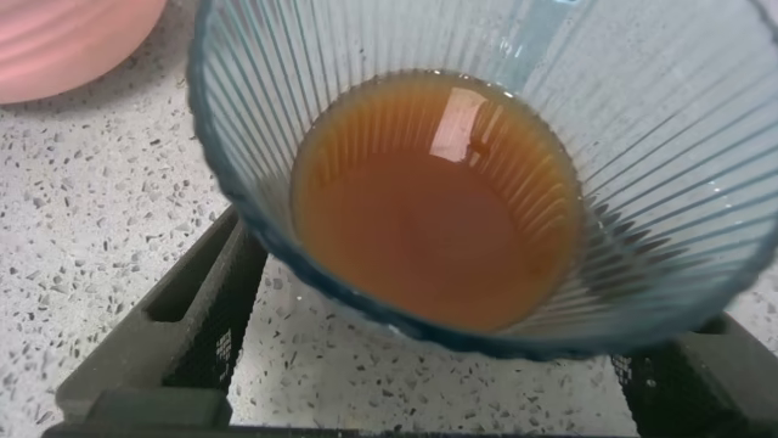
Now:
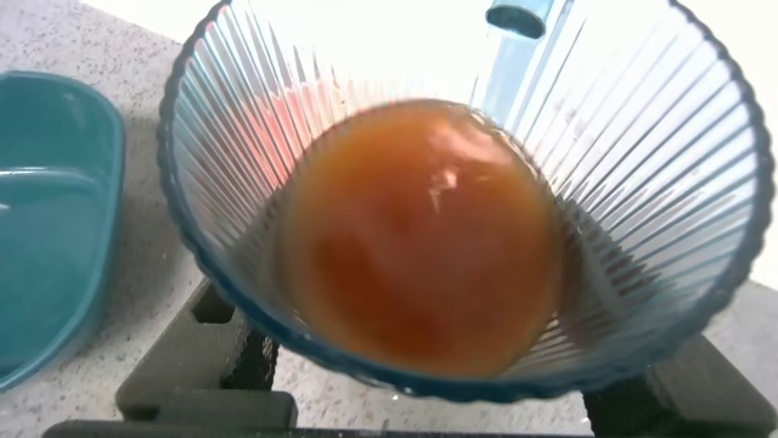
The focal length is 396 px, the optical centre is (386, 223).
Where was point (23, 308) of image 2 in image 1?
out of view
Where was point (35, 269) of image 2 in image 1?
out of view
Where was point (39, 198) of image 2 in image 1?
out of view
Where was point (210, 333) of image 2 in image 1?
on the gripper
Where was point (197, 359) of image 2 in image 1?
on the gripper
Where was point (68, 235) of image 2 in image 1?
out of view
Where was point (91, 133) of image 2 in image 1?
out of view
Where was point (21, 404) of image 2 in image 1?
out of view
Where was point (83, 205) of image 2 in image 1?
out of view
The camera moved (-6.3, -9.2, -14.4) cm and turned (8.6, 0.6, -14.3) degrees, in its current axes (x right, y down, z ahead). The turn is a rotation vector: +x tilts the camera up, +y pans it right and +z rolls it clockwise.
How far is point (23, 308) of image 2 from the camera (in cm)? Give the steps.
Same point in image 1: out of view, so can't triangulate
Estimated depth ≈ 26.6 cm
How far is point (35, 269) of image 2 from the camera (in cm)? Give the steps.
Same point in image 1: out of view, so can't triangulate
Estimated depth ≈ 27.8 cm
